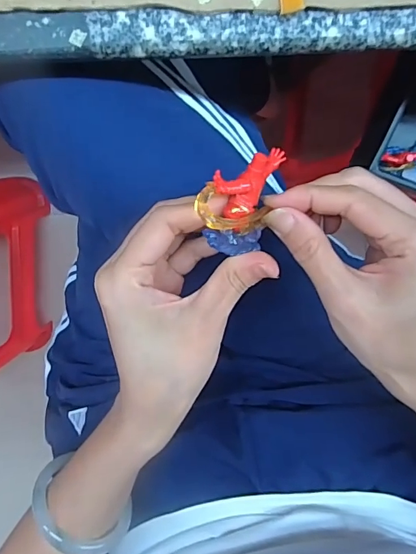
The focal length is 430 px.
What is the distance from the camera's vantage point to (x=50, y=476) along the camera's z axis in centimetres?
29.8

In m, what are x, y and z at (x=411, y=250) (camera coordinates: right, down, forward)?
(0.091, -0.014, 0.204)

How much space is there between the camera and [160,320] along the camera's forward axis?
0.214m

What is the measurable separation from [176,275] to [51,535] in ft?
0.583

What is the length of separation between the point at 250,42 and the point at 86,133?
0.127m

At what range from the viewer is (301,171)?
0.837 metres

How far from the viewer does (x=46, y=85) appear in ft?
0.907

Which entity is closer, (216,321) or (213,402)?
(216,321)

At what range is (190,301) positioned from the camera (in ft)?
0.729

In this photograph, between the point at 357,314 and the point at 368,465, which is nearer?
the point at 357,314

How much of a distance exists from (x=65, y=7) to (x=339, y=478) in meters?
0.354

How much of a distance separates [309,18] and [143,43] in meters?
0.096

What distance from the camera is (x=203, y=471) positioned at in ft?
1.084

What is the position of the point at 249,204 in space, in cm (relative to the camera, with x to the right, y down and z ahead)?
(1.9, -3.7, 21.1)

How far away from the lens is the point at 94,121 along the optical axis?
0.949ft

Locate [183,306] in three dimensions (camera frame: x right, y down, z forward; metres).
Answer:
(-0.013, 0.013, 0.221)

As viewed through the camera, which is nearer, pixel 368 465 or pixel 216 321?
pixel 216 321

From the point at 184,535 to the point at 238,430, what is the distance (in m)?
0.085

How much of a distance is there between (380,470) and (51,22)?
373 millimetres

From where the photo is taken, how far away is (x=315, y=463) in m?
0.328

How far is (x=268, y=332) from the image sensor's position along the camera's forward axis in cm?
36.9
